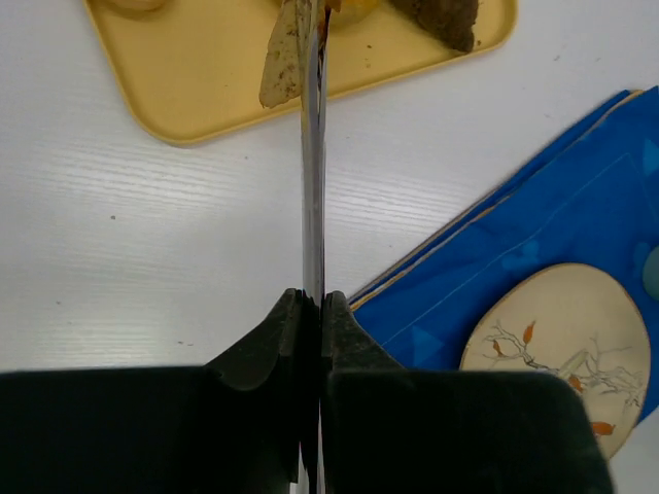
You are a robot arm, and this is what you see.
Say which of the blue placemat seen at [582, 205] and the yellow tray seen at [186, 59] is closer to the gripper's fingertips. Use a full sentence.
Of the blue placemat seen at [582, 205] and the yellow tray seen at [186, 59], the manipulator's fingertips sit nearer to the yellow tray.

Guess how far the beige bird-painted plate seen at [570, 324] is from the lens. Use a full sentence.
The distance between the lens and the beige bird-painted plate seen at [570, 324] is 36.0 cm.

Where is the beige bird-painted plate seen at [570, 324] left-right relative to the gripper fingers, and how far? Use a full sentence.
The horizontal offset in the image from the tool tip to the beige bird-painted plate seen at [570, 324] is 22.1 cm to the right.

